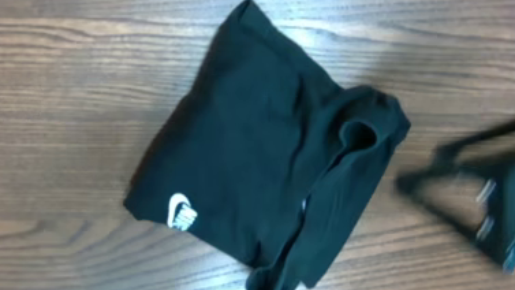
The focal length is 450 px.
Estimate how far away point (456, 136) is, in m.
0.387
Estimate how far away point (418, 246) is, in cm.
40.4
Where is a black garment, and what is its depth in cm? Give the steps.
Location: (275, 144)
Edge pixels: (181, 101), (355, 220)
Size in pixels = sqrt((355 - 181)^2 + (220 - 101)^2) = 211 px
Physical size ≈ 17.7 cm
Depth = focal length * physical size / size in pixels = 450 * 17.7 / 211 = 37.7 cm
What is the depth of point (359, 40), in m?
0.364
